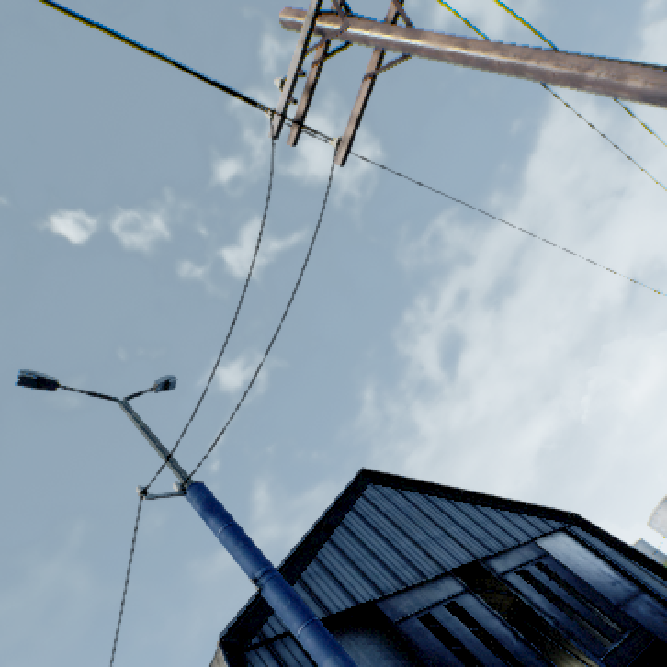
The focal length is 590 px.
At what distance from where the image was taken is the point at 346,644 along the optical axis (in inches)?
665

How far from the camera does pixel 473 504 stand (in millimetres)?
28075

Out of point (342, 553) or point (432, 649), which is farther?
point (342, 553)

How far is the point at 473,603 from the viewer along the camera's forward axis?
20048 mm

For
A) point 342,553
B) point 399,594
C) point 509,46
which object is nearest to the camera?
point 509,46

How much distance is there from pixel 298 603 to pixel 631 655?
21.6 meters

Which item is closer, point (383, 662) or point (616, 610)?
point (383, 662)

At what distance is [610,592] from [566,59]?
26576 millimetres

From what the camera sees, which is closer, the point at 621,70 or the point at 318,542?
the point at 621,70

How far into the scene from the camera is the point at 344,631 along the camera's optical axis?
57.0ft

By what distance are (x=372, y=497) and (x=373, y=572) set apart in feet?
17.3

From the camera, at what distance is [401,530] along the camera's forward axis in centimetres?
2333

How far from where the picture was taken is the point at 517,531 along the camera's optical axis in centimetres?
2700

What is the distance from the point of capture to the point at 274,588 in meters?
5.09

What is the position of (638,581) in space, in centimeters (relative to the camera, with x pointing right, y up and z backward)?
(1439, -1178, -2634)

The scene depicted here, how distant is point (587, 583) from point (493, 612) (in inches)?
275

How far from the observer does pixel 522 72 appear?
186 inches

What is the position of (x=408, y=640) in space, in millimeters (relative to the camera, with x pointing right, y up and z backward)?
(2310, -9401, -16961)

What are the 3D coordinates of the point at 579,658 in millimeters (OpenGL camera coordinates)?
(13639, -18079, -30530)

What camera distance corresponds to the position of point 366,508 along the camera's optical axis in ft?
78.7

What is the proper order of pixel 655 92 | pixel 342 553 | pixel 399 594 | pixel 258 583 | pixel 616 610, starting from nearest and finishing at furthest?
pixel 655 92, pixel 258 583, pixel 399 594, pixel 342 553, pixel 616 610

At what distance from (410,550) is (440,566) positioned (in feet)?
4.17

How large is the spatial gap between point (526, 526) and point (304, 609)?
85.3 feet
